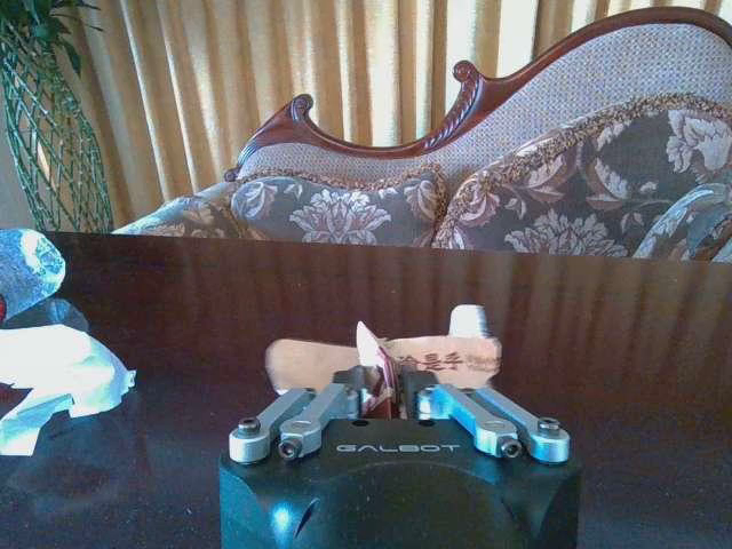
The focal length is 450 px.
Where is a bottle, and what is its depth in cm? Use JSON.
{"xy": [23, 269], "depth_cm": 34.0}
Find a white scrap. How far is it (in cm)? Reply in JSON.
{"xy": [57, 371], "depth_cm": 20.9}
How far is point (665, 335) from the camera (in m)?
0.284
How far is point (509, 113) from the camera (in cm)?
141.1
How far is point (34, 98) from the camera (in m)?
1.621
